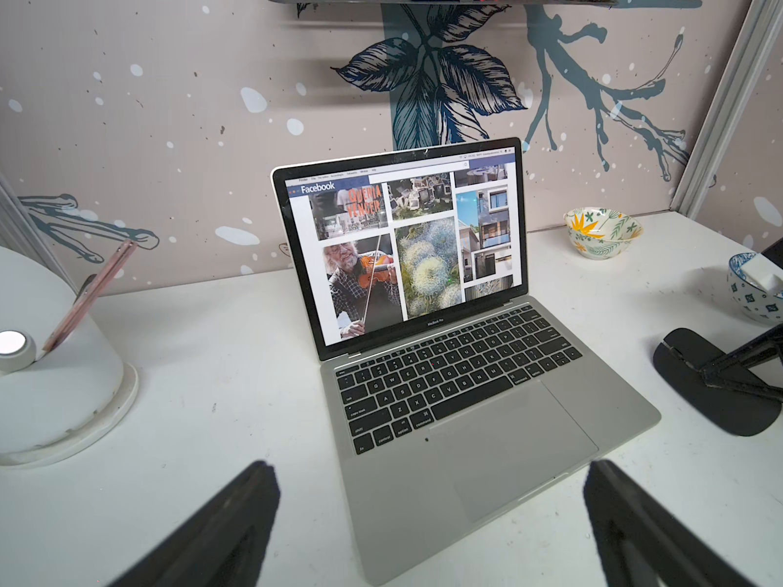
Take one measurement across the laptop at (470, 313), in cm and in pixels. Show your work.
Actual size ~ 34.7 cm
Opposite edges: (432, 147), (514, 506)
Size in the image = sqrt((514 - 432)**2 + (506 - 147)**2) = 368 px
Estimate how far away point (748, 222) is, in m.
0.65
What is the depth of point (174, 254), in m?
0.55
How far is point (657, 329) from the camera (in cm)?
44.0
